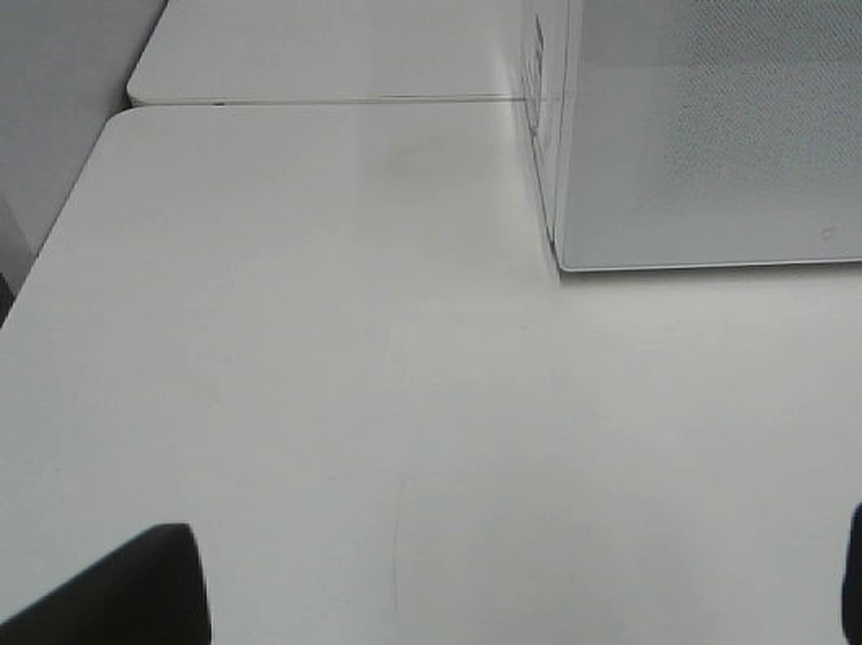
### How far left/right must the TCP travel to sit in line with the microwave at pixel (779,148)? I need it in millimetres. Tell me briefly.
Looks like 161 mm right.

### Up or down relative to the camera picture to get the arm pointing at the microwave at pixel (779,148)? Tell me briefly.
In the picture, up.

### Going 200 mm along the direction the fingers point: short of the microwave at pixel (779,148) still? Reply YES or NO.
YES

